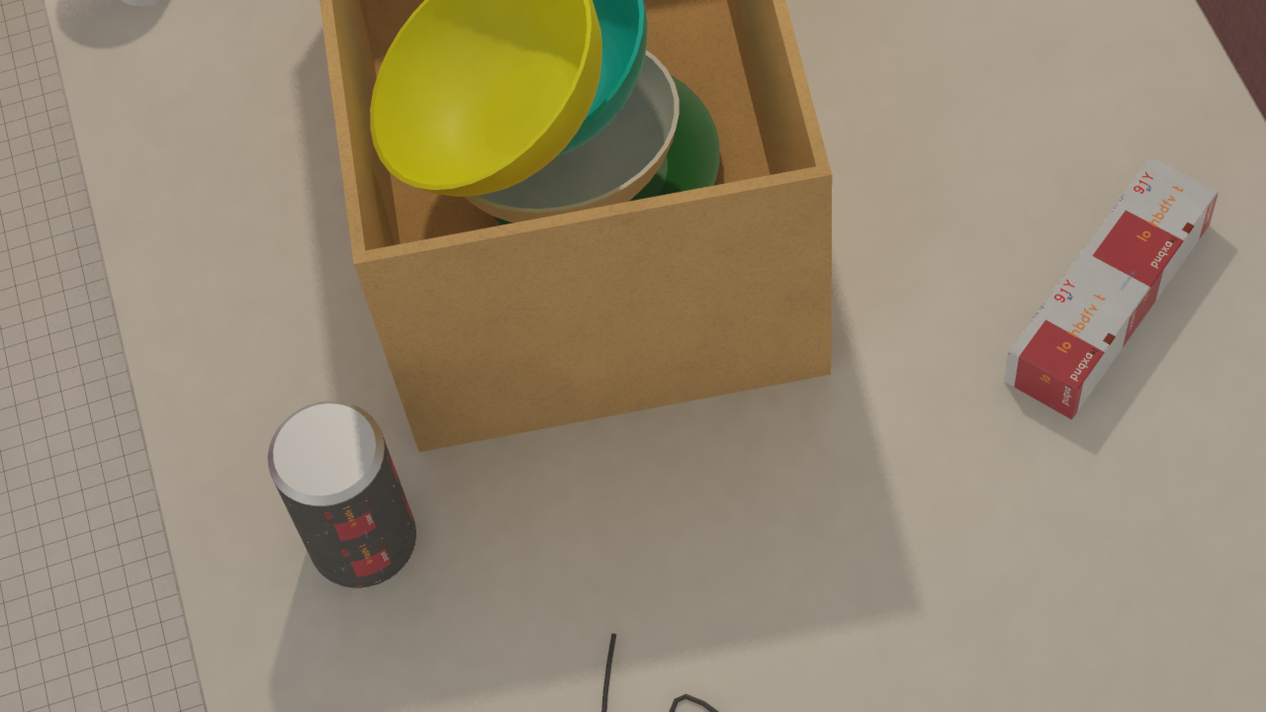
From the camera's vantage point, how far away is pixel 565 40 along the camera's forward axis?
1.315 metres

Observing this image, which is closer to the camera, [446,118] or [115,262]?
[446,118]

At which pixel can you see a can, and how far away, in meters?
(343,493), 1.226 meters

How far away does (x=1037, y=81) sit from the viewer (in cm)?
147.5

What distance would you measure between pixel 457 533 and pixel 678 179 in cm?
28.0

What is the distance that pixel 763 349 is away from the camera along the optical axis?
1.336 meters

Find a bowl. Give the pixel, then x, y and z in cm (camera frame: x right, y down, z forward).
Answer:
(484, 91), at (-9.0, -16.0, 134.1)

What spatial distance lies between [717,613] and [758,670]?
43mm

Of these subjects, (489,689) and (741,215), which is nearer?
(741,215)

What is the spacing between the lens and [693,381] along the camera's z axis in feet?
4.445

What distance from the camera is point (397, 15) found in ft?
5.053

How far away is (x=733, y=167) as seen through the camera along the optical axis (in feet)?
4.777

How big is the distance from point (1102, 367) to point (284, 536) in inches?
19.99

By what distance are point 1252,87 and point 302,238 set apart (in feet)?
2.502

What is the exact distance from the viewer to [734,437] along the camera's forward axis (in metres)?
1.361

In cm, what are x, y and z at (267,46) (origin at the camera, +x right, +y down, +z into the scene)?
(-25.4, -21.5, 153.9)

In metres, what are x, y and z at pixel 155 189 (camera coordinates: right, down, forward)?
(-0.320, -0.112, 1.486)

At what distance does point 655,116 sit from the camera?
1394 millimetres
